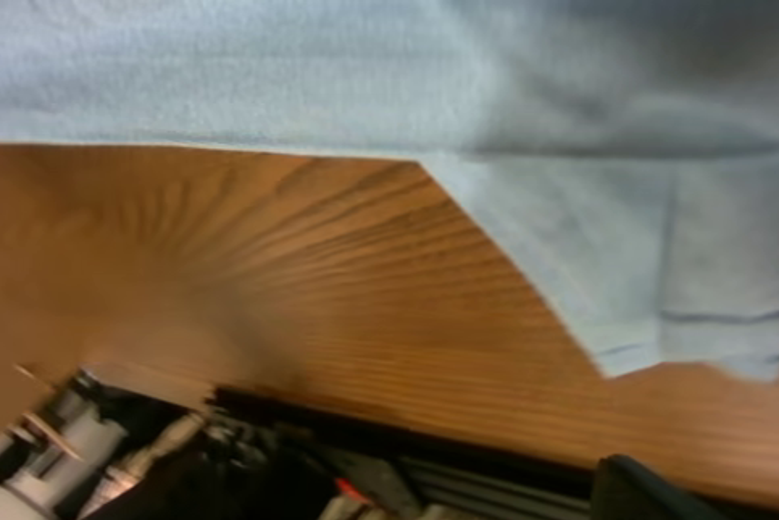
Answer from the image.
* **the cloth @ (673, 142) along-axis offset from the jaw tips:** 82 mm
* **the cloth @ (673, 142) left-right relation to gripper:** right
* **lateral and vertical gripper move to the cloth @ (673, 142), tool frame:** 77 mm right and 47 mm up
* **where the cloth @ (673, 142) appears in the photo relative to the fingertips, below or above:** above
